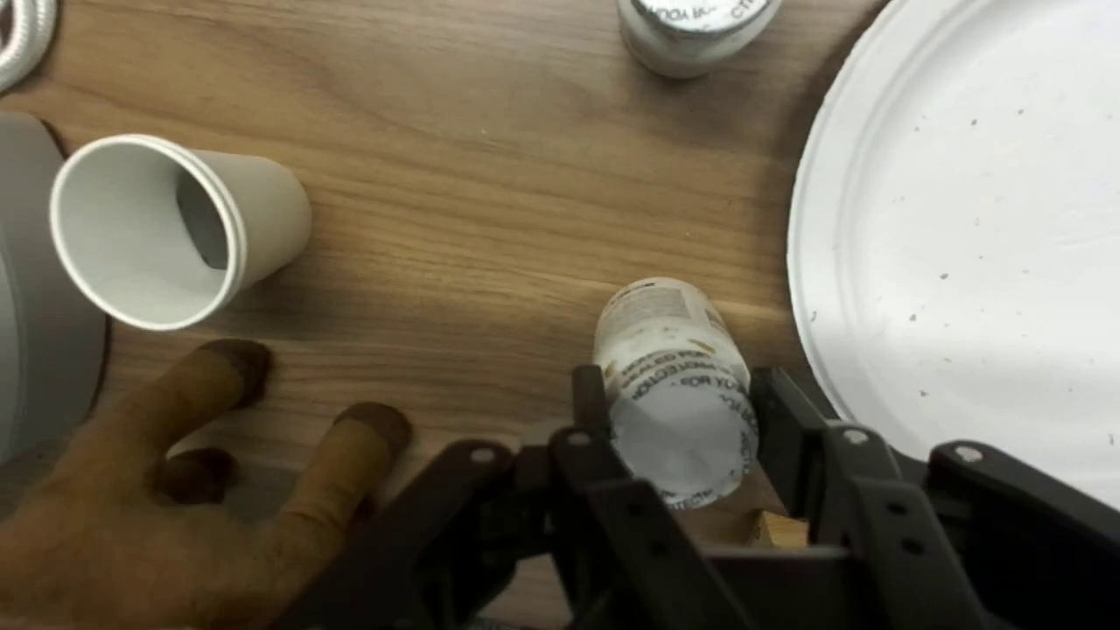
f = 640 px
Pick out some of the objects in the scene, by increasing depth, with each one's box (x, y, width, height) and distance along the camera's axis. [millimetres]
- white paper cup: [50, 135, 262, 196]; 219 mm
- white paper plate: [788, 0, 332, 507]; 233 mm
- white rope: [0, 0, 58, 94]; 245 mm
- gray plastic object: [0, 113, 107, 349]; 256 mm

